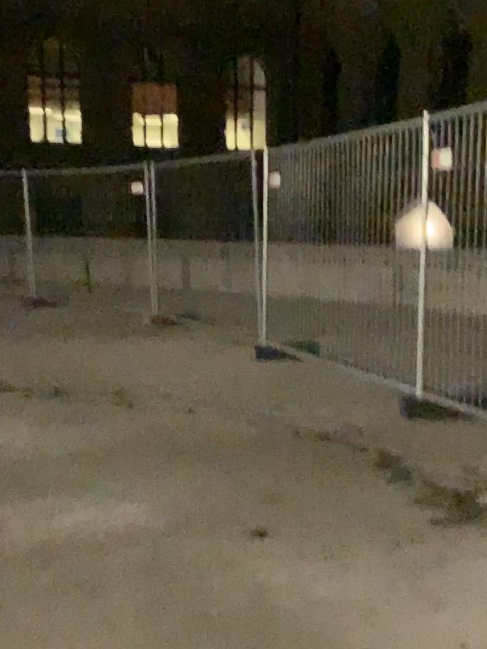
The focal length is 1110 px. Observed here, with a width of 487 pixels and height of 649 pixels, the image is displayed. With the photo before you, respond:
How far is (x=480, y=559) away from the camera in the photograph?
13.8 feet

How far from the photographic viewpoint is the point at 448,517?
485 centimetres

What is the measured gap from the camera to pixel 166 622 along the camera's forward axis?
354 cm

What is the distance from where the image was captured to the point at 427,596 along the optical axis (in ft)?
12.4
